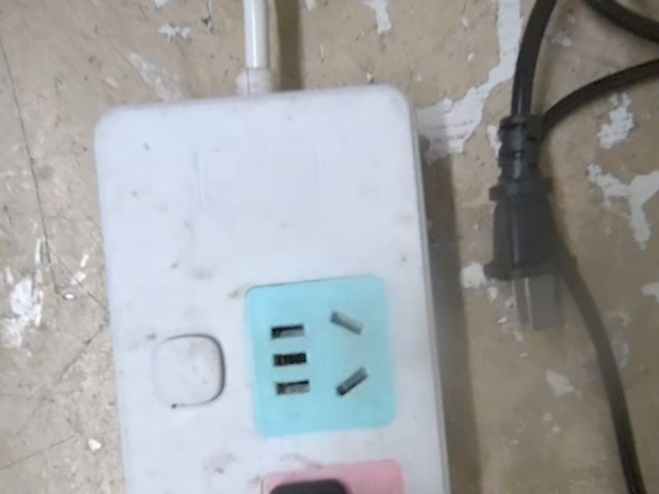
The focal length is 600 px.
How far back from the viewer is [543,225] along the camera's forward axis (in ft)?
0.500

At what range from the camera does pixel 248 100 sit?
15.2 cm

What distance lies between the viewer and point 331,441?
0.456 feet

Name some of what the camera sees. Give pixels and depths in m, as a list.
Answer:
- empty blue socket (318, 353): 0.142 m
- loose plug (523, 228): 0.153 m
- white power strip (259, 181): 0.148 m

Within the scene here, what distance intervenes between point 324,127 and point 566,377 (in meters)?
0.097

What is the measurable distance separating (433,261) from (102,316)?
0.096 meters

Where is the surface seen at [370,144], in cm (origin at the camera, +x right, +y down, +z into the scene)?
(1.0, -2.2, 15.0)

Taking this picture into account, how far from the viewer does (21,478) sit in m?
0.166

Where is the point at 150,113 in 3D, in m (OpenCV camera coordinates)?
(-0.042, -0.028, 0.151)

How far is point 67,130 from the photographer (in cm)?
18.1

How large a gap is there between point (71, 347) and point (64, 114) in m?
0.062

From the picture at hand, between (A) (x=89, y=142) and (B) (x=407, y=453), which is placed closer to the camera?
(B) (x=407, y=453)

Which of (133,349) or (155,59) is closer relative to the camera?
(133,349)

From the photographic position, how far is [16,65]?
7.25 inches

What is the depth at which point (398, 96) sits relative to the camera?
0.501ft

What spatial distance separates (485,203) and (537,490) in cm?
8.0

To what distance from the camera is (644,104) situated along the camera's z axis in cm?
18.6
